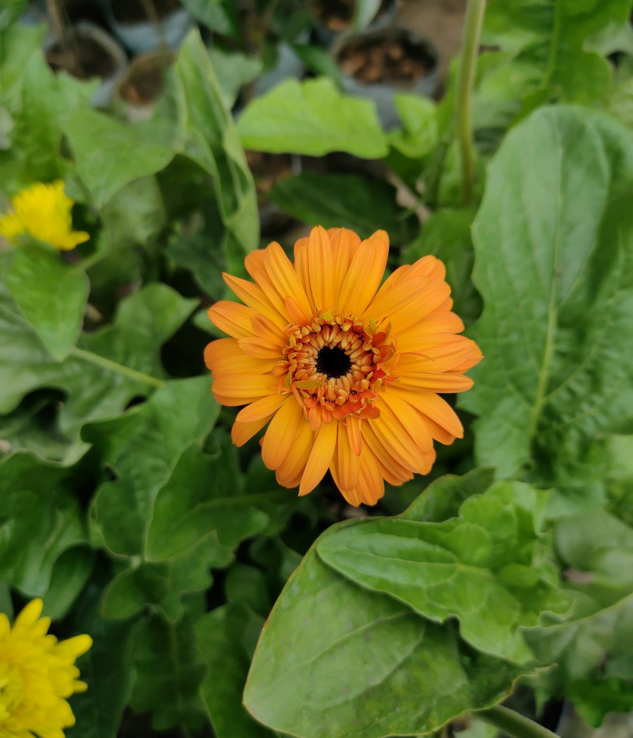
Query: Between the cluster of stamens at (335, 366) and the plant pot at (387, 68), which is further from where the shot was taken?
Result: plant pot
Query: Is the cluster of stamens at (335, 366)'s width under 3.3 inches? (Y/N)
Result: Y
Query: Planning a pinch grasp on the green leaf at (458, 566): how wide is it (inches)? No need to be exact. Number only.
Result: 2
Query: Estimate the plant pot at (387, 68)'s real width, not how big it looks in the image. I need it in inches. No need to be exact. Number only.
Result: 3
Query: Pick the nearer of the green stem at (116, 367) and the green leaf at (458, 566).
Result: green leaf
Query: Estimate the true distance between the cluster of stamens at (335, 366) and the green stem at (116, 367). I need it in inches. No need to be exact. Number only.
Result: 5
